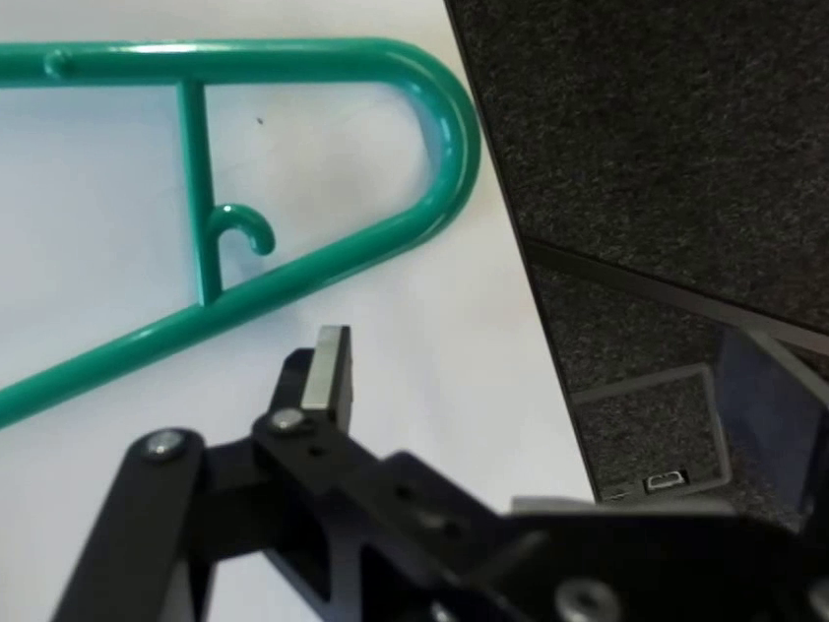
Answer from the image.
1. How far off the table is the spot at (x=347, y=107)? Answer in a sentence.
Measured up from the table, the spot at (x=347, y=107) is at 0.0 inches.
